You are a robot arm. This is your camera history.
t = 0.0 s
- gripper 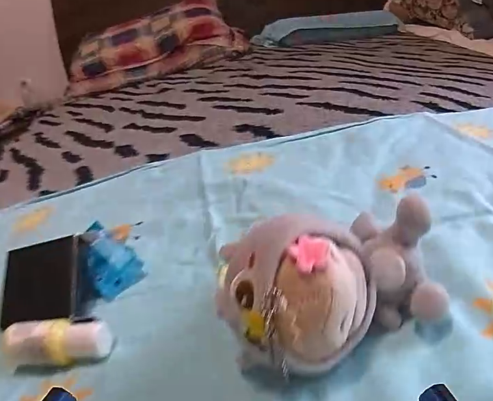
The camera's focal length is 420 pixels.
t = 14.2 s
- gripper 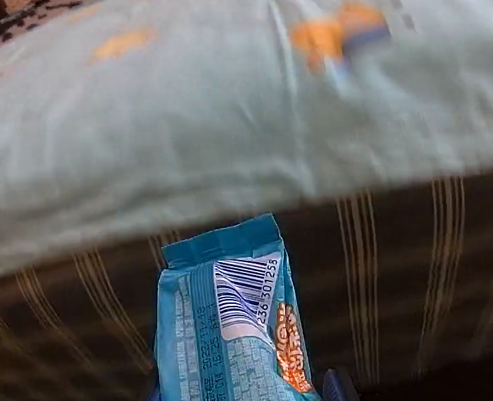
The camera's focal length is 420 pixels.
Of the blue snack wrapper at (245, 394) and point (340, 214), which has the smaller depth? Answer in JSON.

{"result": "blue snack wrapper at (245, 394)"}

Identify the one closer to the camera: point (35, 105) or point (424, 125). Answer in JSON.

{"result": "point (424, 125)"}

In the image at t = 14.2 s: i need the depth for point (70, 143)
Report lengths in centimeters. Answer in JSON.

{"result_cm": 19.0}

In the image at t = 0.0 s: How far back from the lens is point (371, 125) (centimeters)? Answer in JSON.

{"result_cm": 52.3}

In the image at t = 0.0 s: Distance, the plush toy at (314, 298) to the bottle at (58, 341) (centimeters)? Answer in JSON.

{"result_cm": 16.9}

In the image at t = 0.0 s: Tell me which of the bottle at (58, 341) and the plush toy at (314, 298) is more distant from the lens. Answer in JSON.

{"result": "bottle"}

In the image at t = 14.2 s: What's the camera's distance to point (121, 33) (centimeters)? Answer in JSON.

{"result_cm": 31.9}

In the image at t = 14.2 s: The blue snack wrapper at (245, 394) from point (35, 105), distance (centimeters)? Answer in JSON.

{"result_cm": 23.4}

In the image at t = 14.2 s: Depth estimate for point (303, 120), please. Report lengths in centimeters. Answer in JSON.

{"result_cm": 16.5}

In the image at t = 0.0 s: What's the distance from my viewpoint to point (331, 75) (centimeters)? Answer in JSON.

{"result_cm": 89.9}

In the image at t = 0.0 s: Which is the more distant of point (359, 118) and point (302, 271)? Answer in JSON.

{"result": "point (359, 118)"}

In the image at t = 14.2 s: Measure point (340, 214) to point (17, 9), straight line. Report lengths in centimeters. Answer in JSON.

{"result_cm": 222.0}

